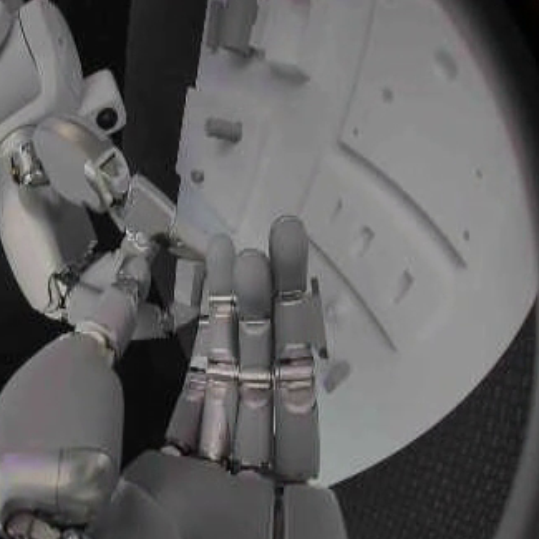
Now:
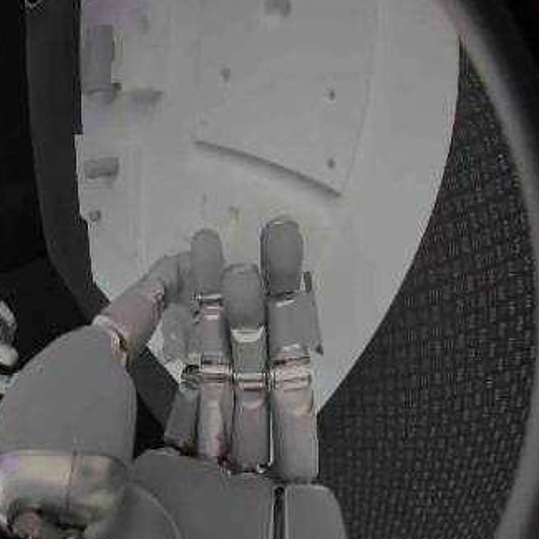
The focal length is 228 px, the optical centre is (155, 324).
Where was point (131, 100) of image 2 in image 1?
[270, 72]
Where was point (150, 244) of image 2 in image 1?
[258, 226]
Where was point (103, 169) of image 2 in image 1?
[228, 132]
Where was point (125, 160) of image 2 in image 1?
[249, 130]
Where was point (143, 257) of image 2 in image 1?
[245, 236]
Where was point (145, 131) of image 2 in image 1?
[280, 110]
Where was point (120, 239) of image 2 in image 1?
[224, 209]
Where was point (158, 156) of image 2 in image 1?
[291, 141]
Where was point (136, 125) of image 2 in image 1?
[270, 99]
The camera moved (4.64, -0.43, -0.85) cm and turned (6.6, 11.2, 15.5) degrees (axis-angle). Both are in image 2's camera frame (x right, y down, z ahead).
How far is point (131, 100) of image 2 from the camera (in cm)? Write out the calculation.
In image 1: (270, 72)
Lens distortion: too large to triangulate
Depth ≈ 18.6 cm
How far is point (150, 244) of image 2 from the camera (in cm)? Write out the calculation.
In image 1: (258, 226)
Lens distortion: too large to triangulate
Depth ≈ 24.4 cm
